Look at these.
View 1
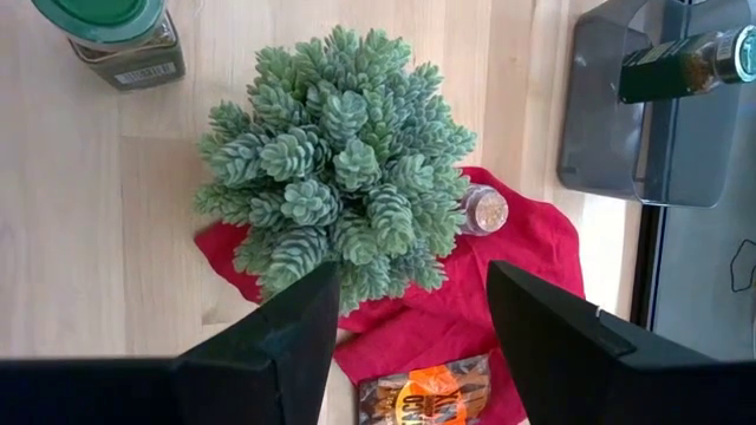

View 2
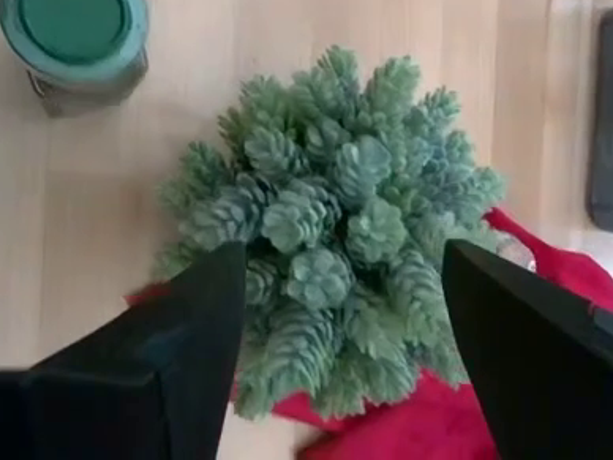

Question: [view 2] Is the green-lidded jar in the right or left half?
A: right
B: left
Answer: B

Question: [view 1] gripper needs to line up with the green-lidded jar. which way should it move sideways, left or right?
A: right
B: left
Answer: A

